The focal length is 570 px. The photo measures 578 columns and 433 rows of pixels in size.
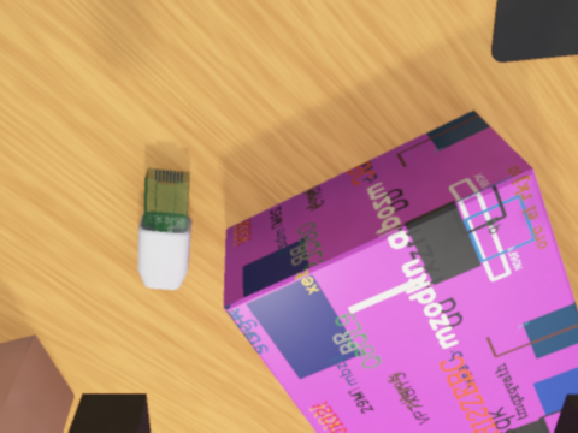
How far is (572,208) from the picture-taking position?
175 millimetres

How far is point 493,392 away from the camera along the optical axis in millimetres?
159

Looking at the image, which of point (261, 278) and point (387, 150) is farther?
point (387, 150)

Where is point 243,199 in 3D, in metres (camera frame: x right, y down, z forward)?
(-0.013, -0.005, 0.165)

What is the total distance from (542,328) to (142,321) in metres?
0.119

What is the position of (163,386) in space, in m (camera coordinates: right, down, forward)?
(-0.045, 0.060, 0.201)

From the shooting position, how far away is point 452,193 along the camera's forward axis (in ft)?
0.431

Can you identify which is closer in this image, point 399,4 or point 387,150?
point 399,4

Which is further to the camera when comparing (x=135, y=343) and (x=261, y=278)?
(x=135, y=343)

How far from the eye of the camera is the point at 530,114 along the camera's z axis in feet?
0.520

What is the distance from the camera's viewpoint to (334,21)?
0.464ft

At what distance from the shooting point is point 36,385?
17.8cm

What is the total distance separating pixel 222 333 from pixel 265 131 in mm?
74

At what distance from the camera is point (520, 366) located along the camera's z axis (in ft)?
0.508

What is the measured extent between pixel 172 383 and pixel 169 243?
0.223 feet

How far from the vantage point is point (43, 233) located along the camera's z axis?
0.166 m

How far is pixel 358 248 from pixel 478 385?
0.058 m
